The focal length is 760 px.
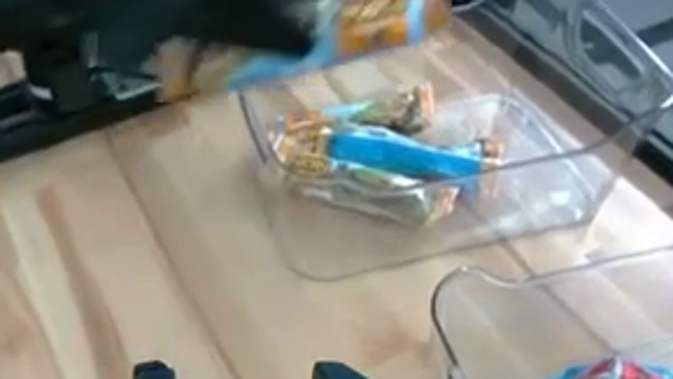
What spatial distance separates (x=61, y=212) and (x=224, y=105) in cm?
17.3

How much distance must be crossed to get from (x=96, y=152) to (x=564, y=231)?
14.13 inches

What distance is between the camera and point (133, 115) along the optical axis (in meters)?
0.64

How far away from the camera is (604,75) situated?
0.61 meters

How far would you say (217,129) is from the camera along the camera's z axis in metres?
0.63

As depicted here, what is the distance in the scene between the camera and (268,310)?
1.652 ft

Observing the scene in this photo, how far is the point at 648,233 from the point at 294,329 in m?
0.26

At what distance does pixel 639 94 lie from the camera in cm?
55.4

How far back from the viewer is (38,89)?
60.7cm

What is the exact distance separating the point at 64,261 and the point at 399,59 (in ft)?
1.15

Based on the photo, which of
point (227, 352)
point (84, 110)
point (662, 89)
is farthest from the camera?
point (84, 110)

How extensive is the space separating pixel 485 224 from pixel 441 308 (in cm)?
8.4

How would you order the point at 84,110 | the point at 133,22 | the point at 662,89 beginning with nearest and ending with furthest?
the point at 133,22 → the point at 662,89 → the point at 84,110

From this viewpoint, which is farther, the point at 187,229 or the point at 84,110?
the point at 84,110

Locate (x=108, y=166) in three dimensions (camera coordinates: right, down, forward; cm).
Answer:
(-18.3, -2.0, 59.5)

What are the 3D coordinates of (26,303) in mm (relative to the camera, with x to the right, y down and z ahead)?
(-213, 77, 493)

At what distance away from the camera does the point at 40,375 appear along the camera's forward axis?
0.45 m

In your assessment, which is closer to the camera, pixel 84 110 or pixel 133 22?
pixel 133 22

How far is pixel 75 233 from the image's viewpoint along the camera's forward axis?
0.54 metres

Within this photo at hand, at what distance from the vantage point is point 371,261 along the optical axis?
1.767 feet

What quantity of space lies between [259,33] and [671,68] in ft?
7.61

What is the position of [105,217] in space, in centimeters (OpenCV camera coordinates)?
(-17.4, 2.0, 55.6)
